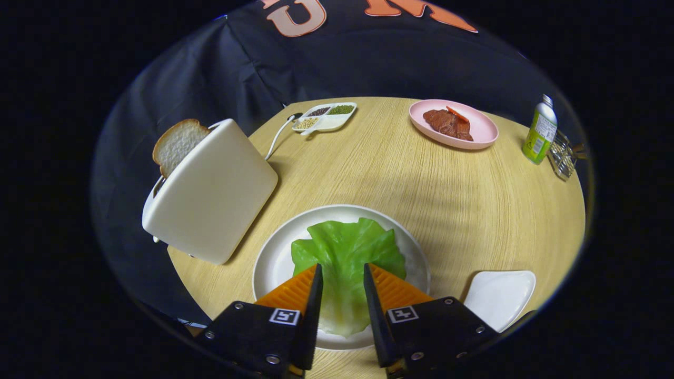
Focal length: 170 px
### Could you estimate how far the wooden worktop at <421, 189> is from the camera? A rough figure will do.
Roughly 0.23 m

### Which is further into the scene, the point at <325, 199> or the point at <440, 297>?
The point at <325, 199>

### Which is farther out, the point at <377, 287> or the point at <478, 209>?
The point at <478, 209>

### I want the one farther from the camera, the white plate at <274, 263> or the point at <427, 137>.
The point at <427, 137>

